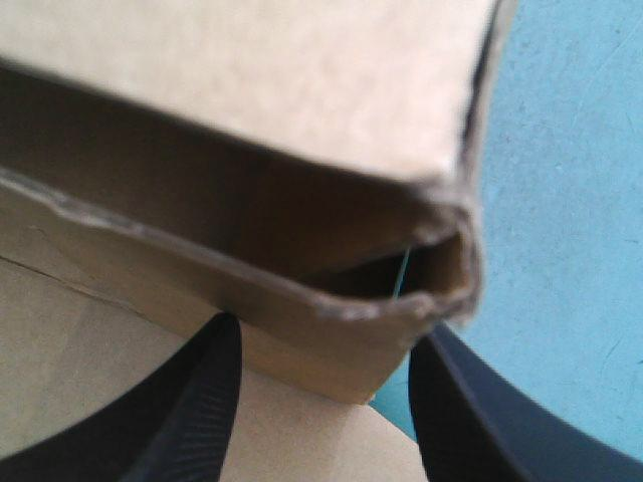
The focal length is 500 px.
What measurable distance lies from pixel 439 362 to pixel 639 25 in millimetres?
273

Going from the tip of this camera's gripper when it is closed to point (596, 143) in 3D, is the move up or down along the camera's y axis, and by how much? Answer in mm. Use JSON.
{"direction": "up", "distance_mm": 70}

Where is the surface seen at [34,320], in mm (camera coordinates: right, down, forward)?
(-139, 50, 244)

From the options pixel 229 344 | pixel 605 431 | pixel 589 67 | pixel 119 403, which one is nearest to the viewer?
pixel 119 403

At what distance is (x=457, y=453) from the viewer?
86mm

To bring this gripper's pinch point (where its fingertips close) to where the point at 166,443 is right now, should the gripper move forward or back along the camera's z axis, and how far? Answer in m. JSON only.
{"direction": "back", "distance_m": 0.054}

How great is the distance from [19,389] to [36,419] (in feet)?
0.06

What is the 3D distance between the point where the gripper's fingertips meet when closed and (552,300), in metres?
0.15

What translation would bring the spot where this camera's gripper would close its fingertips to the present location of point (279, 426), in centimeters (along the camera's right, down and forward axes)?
(-1.9, 6.0, 9.8)

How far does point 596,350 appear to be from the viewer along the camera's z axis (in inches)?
8.83

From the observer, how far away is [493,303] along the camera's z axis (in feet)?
0.77

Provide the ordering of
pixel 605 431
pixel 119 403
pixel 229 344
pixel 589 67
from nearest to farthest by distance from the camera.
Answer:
pixel 119 403
pixel 229 344
pixel 605 431
pixel 589 67

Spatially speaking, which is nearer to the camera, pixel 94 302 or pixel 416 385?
pixel 416 385

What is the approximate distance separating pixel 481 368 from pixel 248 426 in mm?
156

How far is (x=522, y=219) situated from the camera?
246 millimetres

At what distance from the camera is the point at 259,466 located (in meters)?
0.22

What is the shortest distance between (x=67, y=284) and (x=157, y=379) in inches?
7.35

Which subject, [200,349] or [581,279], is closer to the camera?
[200,349]

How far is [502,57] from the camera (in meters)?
0.28

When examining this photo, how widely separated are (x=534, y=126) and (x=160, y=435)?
0.811 feet

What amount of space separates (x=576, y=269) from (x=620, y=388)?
5.4cm

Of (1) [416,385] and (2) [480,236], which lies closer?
(1) [416,385]

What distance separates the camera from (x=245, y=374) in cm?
22.8

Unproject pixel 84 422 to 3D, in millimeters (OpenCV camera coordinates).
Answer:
(-34, 30, 73)

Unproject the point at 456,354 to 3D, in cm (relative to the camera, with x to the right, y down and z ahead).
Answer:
(2.7, 2.7, 9.7)

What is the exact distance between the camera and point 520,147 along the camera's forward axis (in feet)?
0.85

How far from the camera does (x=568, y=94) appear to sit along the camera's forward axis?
0.874 ft
